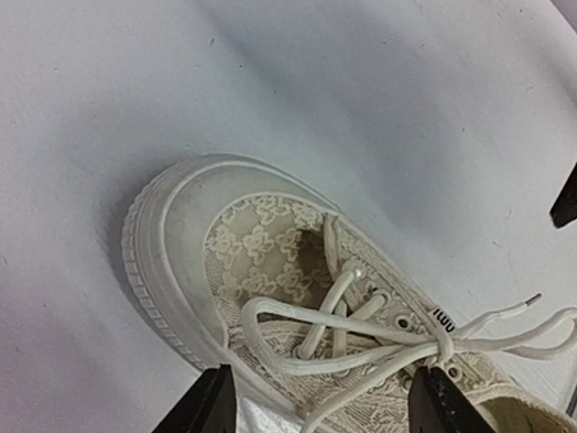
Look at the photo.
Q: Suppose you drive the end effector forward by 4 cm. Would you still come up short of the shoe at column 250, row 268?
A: Yes
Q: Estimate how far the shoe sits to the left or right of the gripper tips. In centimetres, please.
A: 3.3 cm left
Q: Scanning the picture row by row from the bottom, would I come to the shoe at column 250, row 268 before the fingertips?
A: No
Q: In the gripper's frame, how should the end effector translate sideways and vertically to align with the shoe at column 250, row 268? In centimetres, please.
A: 3.3 cm left, 2.7 cm down
